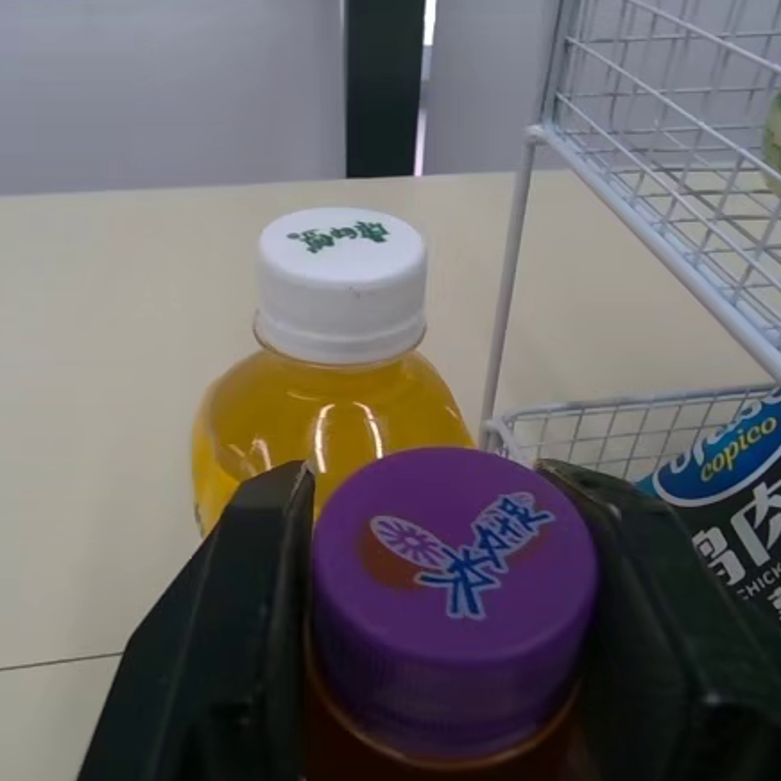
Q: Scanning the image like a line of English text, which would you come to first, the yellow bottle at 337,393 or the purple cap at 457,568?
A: The yellow bottle
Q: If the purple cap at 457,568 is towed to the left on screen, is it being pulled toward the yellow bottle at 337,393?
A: Yes
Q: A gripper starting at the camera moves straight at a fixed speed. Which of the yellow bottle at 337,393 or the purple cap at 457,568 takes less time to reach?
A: The purple cap
